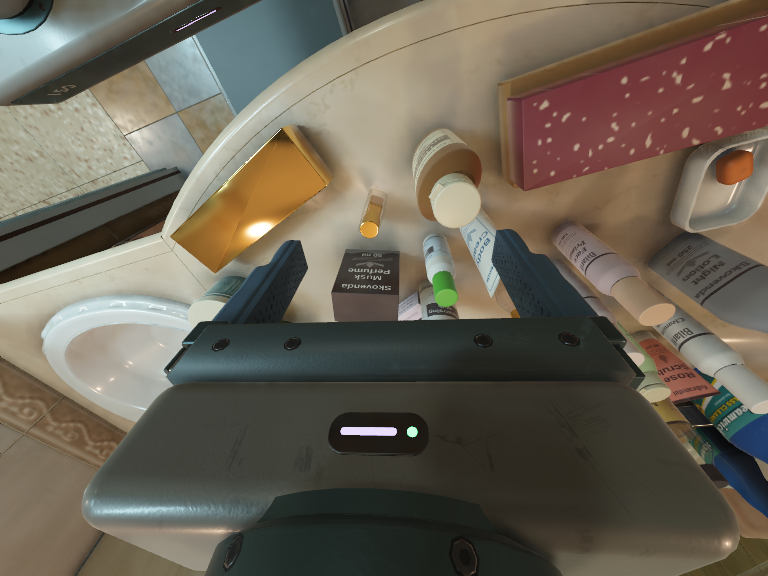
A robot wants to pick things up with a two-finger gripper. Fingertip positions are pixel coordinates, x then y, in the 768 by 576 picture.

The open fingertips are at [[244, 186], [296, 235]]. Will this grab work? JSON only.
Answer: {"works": false, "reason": "finger_hits_object"}

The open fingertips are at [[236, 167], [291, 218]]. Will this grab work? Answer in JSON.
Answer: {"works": true}

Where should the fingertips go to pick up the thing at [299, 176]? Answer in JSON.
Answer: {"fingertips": [[225, 176], [277, 229]]}

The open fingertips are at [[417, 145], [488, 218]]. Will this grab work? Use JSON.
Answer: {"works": true}

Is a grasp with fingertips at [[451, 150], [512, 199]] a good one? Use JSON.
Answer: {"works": false, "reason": "slips"}

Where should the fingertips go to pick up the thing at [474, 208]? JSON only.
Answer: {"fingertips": [[412, 214], [488, 159]]}

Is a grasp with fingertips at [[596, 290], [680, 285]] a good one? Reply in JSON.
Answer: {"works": true}

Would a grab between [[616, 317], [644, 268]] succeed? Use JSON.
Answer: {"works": true}

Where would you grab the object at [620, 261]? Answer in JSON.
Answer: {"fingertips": [[607, 308], [659, 276]]}

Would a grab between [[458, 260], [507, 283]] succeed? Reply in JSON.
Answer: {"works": false, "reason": "misses"}

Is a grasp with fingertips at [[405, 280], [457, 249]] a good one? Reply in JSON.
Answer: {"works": false, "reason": "slips"}

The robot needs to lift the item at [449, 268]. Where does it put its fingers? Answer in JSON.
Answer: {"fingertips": [[423, 284], [462, 275]]}

